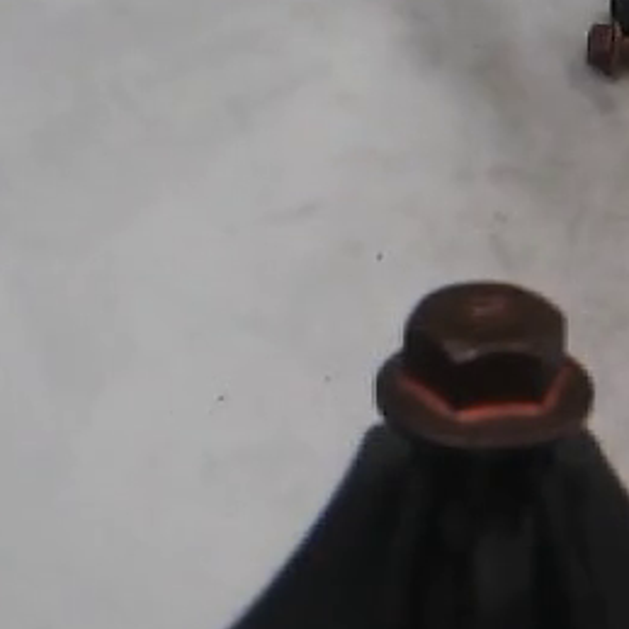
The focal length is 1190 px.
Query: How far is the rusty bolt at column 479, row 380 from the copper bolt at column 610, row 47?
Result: Approximately 0.319 meters.
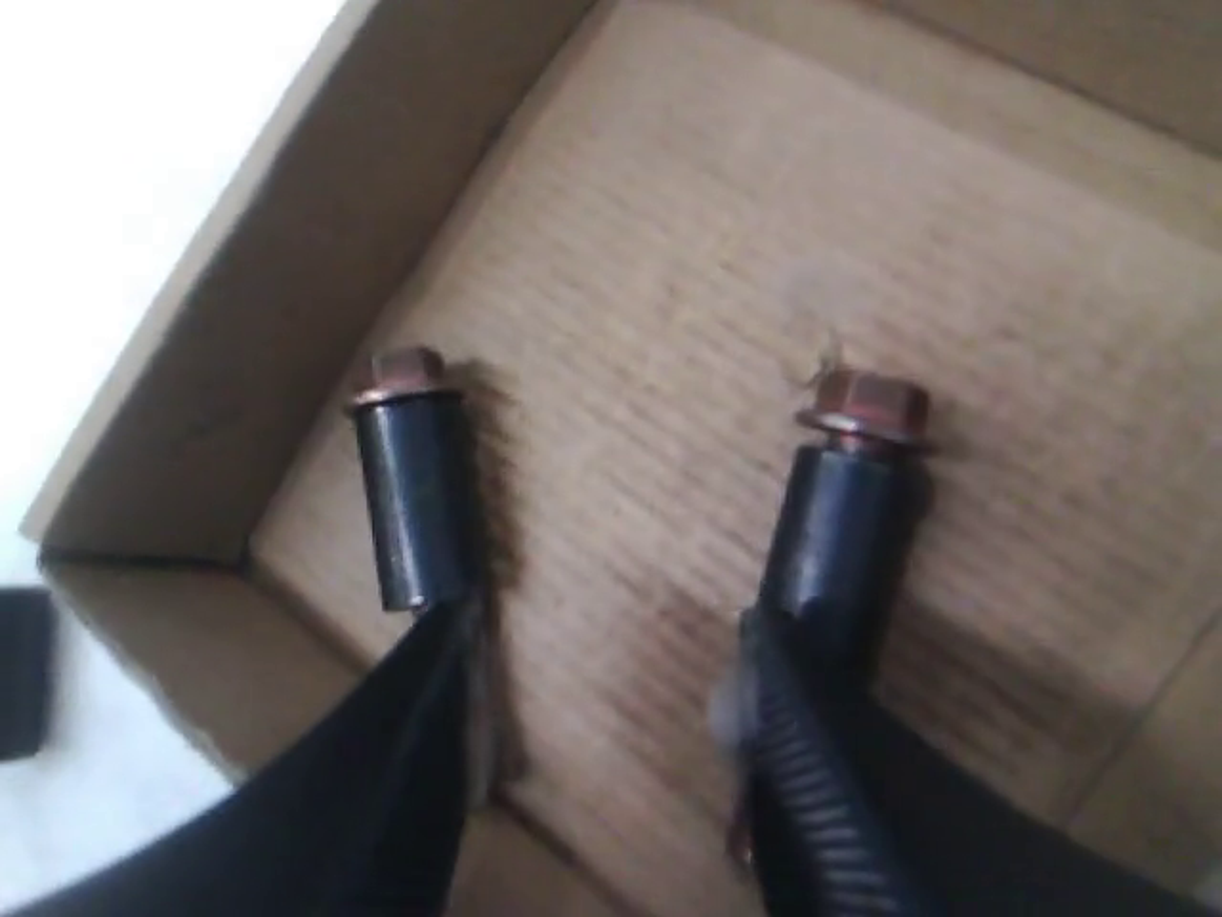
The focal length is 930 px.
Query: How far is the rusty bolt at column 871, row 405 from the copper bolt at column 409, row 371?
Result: Approximately 0.075 meters.
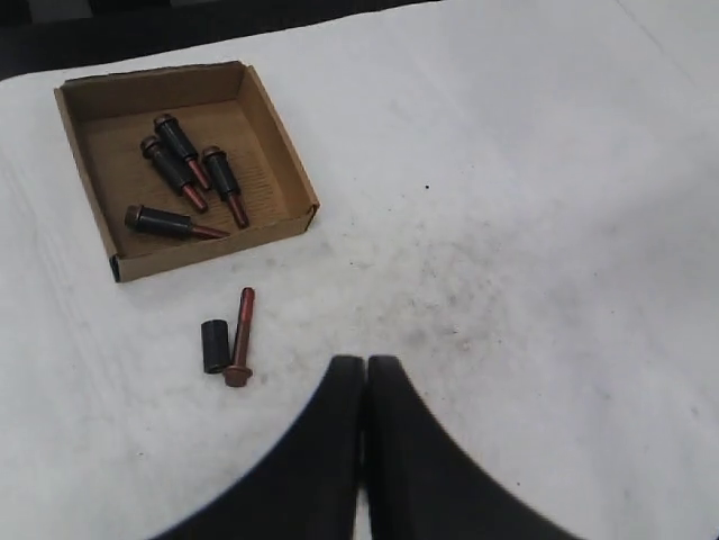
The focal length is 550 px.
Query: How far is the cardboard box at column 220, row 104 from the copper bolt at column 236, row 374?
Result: Approximately 0.247 meters.
